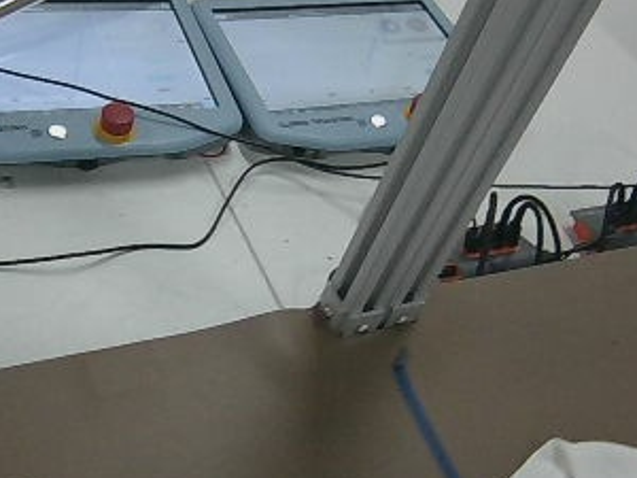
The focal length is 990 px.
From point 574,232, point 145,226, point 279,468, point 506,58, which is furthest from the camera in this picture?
point 574,232

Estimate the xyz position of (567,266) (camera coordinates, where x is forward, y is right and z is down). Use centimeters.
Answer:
(77.3, 19.1, 2.2)

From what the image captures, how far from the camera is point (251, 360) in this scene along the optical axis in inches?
24.45

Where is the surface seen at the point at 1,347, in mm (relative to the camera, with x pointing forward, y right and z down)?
(697, -228, 78)

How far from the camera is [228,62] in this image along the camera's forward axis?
967 millimetres

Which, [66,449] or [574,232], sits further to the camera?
[574,232]

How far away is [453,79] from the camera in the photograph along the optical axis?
1.746ft

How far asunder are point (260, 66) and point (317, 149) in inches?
4.41

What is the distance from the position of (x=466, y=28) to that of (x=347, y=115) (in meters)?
0.450

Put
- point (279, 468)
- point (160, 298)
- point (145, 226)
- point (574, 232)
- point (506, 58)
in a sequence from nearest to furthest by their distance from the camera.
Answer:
point (506, 58), point (279, 468), point (160, 298), point (145, 226), point (574, 232)

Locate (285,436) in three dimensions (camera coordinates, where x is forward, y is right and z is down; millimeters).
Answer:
(590, -20, 119)

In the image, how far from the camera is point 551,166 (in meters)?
1.033

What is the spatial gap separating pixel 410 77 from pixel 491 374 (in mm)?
445

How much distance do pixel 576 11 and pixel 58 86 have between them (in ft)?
1.691

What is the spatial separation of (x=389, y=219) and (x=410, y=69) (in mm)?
476

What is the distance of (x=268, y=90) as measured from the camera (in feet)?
3.132

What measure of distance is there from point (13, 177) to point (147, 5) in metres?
0.273

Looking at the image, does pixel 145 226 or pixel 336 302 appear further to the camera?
pixel 145 226

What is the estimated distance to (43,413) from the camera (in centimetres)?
55.0

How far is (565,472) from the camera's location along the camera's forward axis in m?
0.634

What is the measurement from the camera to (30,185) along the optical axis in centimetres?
81.5

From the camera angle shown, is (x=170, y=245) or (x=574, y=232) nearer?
(x=170, y=245)

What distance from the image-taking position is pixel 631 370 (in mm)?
716
